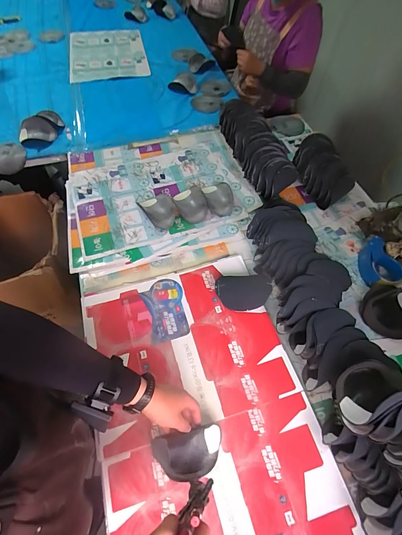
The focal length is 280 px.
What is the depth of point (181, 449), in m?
0.54
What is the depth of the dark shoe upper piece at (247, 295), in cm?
75.2
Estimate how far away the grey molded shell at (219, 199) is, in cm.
97.4
